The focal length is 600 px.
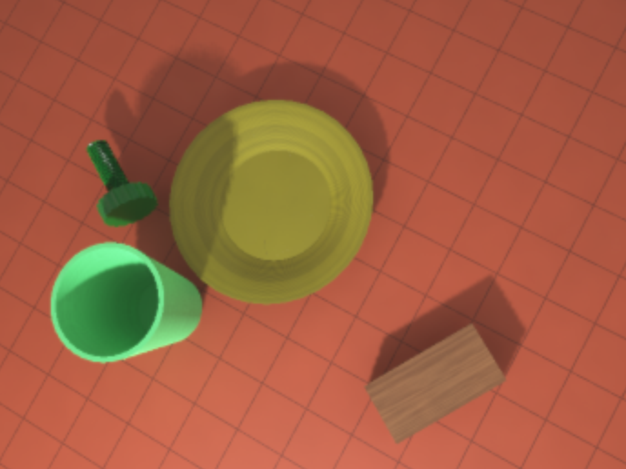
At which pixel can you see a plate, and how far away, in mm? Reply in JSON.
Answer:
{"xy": [272, 202], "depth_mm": 427}

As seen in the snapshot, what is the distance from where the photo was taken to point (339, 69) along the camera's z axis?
17.25 inches

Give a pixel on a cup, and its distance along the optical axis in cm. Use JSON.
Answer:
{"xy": [121, 304], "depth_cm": 41.6}

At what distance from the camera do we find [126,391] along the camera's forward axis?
0.429 meters

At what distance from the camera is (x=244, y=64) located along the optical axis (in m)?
0.454

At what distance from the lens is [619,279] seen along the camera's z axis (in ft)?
1.221

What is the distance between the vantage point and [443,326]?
39.1cm

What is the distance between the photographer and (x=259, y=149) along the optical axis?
43.4cm

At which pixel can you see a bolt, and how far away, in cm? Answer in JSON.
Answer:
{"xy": [122, 195], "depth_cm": 41.5}

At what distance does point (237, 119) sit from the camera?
42.9 cm

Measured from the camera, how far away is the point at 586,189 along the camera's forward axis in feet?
1.268

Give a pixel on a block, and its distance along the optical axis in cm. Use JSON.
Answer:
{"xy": [434, 384], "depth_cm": 36.5}
